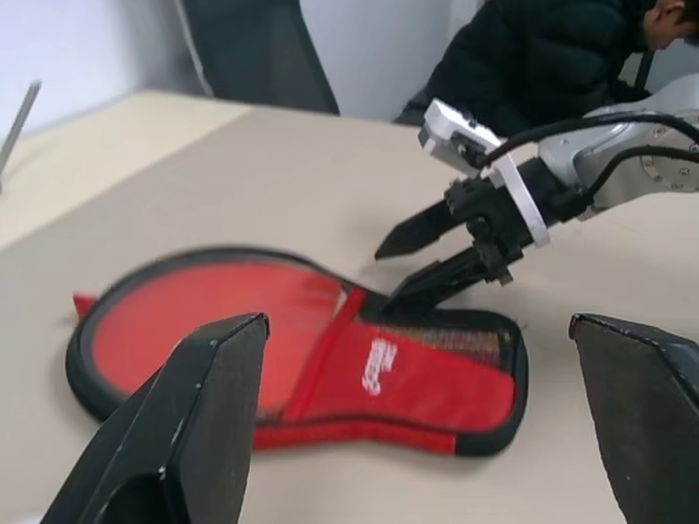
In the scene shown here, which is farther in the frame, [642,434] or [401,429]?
[401,429]

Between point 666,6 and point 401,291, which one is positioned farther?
point 666,6

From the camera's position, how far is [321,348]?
1.050ft

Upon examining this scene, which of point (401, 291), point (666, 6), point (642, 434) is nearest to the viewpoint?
point (642, 434)

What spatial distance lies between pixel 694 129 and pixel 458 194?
0.431 ft

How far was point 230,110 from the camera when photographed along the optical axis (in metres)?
0.823

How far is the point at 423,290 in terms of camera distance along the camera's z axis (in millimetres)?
355

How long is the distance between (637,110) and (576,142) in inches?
1.41

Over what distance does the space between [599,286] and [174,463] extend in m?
0.399

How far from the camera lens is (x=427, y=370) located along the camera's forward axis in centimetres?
29.3

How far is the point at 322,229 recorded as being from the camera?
48.0cm

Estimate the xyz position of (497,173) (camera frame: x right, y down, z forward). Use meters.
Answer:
(0.089, -0.053, 0.327)

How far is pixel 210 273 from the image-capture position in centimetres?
40.2

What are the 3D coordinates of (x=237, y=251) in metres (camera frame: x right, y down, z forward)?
(-0.085, -0.008, 0.424)

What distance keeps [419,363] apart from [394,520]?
0.273 ft

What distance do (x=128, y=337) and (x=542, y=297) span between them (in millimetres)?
282

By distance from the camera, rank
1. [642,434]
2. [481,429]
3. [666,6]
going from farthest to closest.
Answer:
[666,6]
[481,429]
[642,434]

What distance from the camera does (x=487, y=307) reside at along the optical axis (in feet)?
1.256

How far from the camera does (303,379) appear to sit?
30.4cm

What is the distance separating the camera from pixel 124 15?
885 mm

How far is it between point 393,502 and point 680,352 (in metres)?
0.208

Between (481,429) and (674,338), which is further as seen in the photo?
(481,429)

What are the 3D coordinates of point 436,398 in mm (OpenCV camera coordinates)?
(45, 71, 279)
